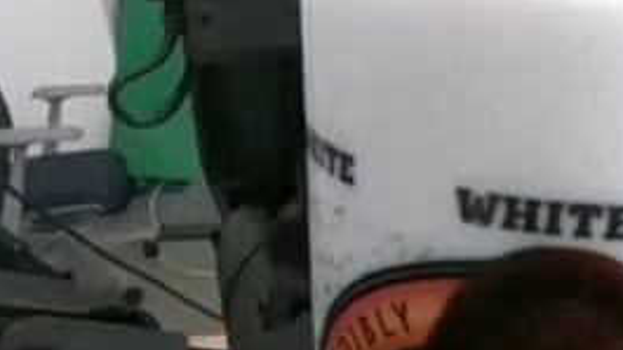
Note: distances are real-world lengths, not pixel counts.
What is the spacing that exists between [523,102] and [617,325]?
1.8 centimetres

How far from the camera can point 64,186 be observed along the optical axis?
2915 millimetres

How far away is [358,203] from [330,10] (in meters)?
0.016

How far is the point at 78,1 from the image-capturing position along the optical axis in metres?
3.626

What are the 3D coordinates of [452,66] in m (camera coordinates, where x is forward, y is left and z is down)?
(0.054, -0.010, -0.008)

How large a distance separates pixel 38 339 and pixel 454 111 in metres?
0.093

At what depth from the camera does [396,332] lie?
0.062 metres

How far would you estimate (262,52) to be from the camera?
21.5 cm

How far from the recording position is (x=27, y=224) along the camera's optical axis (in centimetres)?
277.1

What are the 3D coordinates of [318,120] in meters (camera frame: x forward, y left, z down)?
(0.067, -0.001, -0.005)

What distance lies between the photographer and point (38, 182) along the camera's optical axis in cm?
287.9

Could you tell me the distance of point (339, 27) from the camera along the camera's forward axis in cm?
6.1

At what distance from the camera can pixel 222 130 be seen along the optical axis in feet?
0.745

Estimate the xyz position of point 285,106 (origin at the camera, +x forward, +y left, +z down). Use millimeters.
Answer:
(219, 6, -19)

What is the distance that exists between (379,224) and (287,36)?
15.7 centimetres

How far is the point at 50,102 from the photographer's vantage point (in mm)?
3211
